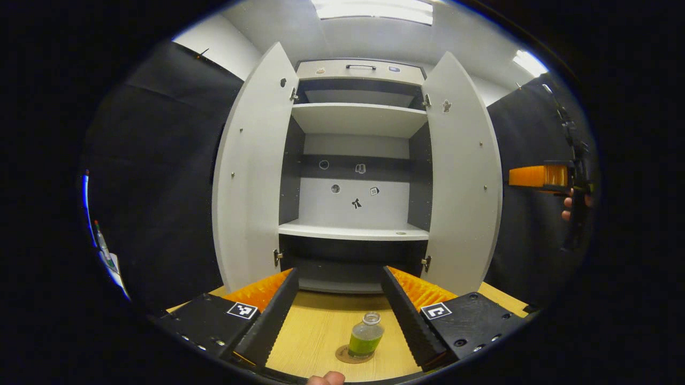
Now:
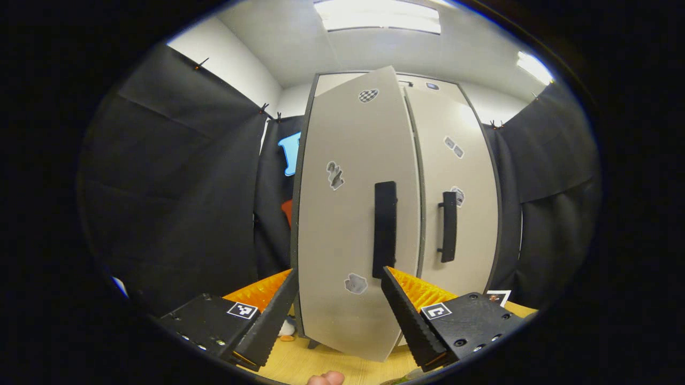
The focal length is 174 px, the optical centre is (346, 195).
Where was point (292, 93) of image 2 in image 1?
hidden
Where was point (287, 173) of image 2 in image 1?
hidden
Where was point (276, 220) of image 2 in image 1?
hidden
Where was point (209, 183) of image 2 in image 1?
[207, 152]
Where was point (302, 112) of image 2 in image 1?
hidden
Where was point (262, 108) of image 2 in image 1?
hidden
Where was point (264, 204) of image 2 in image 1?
hidden
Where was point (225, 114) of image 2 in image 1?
[223, 93]
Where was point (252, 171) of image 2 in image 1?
hidden
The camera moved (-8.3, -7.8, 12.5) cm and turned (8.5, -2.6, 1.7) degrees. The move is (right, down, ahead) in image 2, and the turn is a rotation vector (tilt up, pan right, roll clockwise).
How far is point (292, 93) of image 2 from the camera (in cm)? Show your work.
Match in image 1: hidden, so can't triangulate
Estimated depth ≈ 198.5 cm
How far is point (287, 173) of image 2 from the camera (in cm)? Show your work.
Match in image 1: hidden, so can't triangulate
Estimated depth ≈ 113.1 cm
